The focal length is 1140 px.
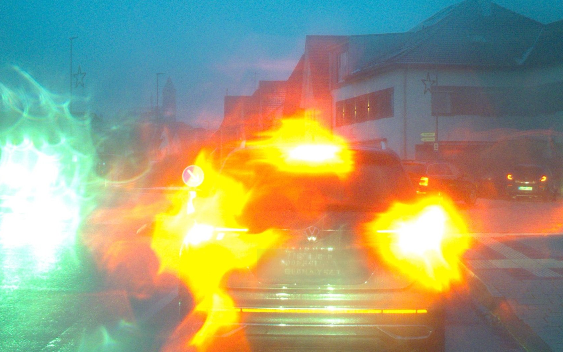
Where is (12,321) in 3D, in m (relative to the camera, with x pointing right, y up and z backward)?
(-2.44, -1.31, -10.29)

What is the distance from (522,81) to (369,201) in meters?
61.7

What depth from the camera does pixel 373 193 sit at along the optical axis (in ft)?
23.1

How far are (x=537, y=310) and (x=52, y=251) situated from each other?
8680 millimetres

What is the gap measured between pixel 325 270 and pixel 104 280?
297 inches

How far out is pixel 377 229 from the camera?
7116mm

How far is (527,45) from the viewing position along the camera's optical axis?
69363 millimetres

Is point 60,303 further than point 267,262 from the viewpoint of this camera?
Yes

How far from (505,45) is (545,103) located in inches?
191

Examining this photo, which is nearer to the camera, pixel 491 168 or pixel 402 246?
pixel 402 246

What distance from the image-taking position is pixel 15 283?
13.0 meters

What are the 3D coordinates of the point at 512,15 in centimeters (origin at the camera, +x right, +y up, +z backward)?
(1476, 1018, -7283)

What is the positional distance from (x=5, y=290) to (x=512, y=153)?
5678cm

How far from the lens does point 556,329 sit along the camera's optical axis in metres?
10.2

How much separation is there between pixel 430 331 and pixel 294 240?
3.32 ft

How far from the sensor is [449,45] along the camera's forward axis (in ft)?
223

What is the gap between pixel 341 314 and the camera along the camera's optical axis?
6983mm

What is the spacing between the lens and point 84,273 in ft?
48.3

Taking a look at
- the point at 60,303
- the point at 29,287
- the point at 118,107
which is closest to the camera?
the point at 60,303

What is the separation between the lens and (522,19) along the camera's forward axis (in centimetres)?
7281

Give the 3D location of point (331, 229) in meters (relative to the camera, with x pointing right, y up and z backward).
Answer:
(0.32, -0.33, -7.10)

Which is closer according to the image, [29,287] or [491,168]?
[29,287]

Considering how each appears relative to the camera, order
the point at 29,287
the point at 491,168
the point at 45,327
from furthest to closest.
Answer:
the point at 491,168 → the point at 29,287 → the point at 45,327
